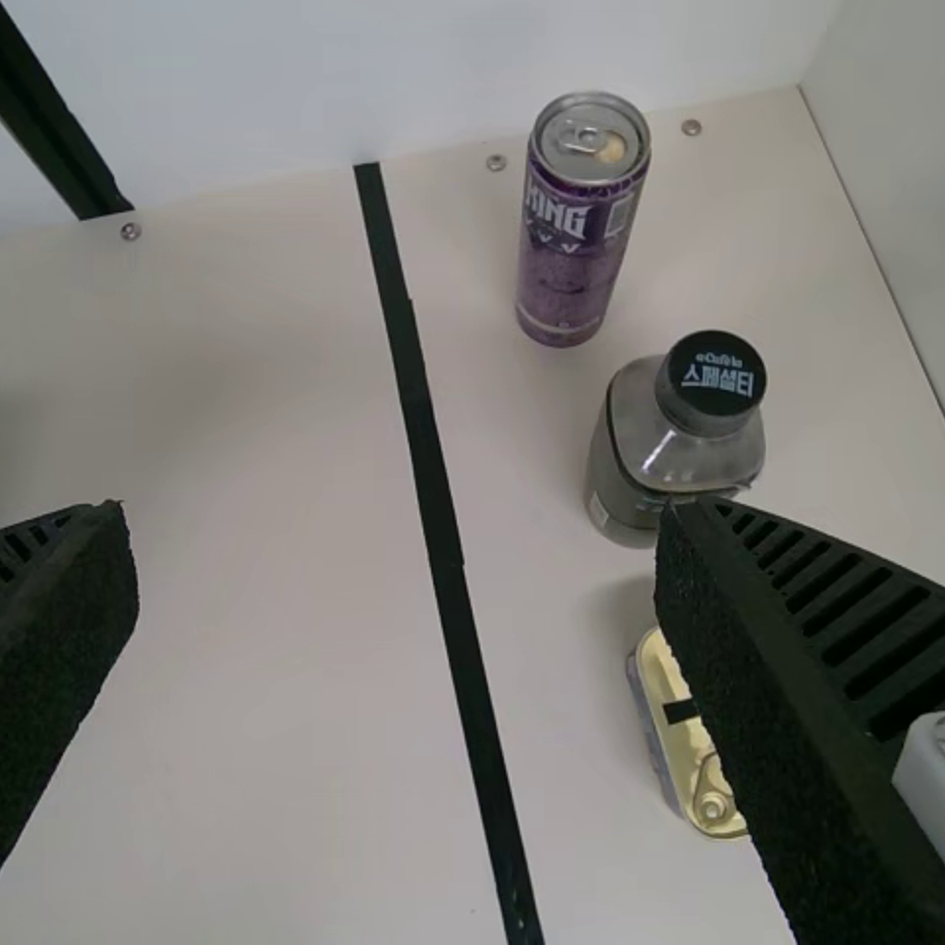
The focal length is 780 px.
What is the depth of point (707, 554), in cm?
9.7
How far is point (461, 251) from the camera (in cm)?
51.4
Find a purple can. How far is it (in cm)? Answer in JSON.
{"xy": [591, 138], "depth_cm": 35.3}
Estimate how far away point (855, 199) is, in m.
0.510
